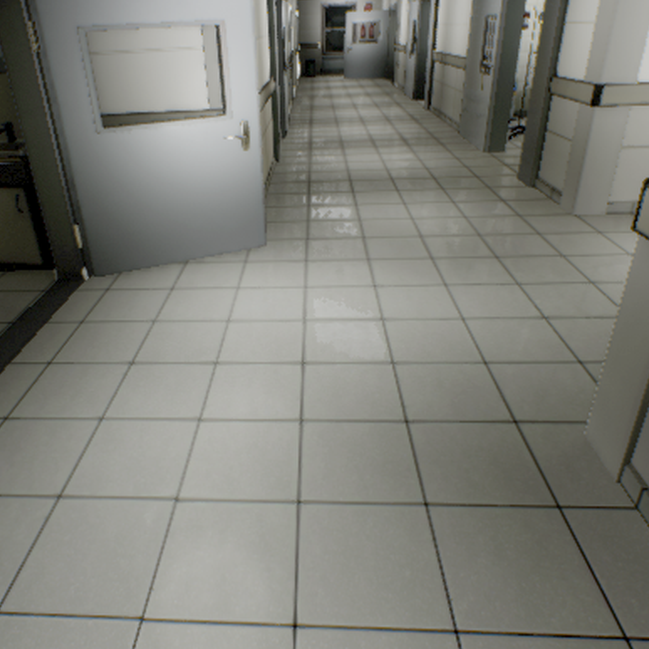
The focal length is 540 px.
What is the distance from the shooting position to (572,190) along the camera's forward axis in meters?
5.21

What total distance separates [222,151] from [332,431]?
8.22ft

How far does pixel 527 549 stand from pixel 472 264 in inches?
103

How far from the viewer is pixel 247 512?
2.14 m

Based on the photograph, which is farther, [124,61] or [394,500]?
[124,61]

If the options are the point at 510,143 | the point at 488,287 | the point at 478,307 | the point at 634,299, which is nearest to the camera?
the point at 634,299

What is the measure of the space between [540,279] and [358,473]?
240 cm

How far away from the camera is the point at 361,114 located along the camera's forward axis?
1122 cm

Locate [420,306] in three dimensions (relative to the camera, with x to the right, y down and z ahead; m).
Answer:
(0.62, -0.14, 3.67)

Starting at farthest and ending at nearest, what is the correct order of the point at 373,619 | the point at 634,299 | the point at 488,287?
the point at 488,287, the point at 634,299, the point at 373,619

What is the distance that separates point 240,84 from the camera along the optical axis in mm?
3880

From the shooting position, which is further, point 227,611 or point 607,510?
point 607,510

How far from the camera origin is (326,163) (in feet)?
24.2

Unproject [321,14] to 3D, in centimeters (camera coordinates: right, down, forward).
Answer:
(-18, -1153, 1938)

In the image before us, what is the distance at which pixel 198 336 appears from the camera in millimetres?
3318

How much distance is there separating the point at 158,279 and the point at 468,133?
19.9 feet

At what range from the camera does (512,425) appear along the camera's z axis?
263 centimetres

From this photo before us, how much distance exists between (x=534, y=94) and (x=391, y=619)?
569 cm

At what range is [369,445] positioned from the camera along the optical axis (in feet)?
8.17

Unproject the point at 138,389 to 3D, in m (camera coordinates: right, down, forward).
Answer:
(-1.01, 0.35, 2.83)

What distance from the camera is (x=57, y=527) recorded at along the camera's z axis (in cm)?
205

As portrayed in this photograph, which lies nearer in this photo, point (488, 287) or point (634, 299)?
point (634, 299)

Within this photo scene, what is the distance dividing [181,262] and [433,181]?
11.2 ft
